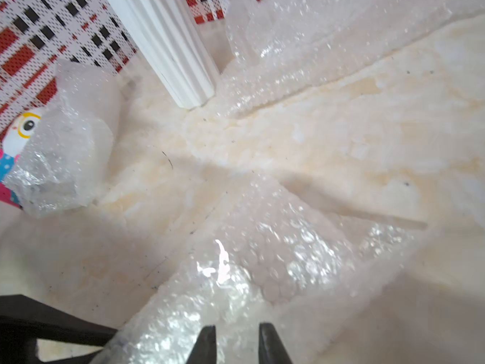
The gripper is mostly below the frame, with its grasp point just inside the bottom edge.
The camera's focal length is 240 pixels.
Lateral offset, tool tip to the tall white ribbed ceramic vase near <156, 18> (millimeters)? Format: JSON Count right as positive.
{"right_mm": -93}
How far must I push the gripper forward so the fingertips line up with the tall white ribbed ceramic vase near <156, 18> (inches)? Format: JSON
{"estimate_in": 10.9}
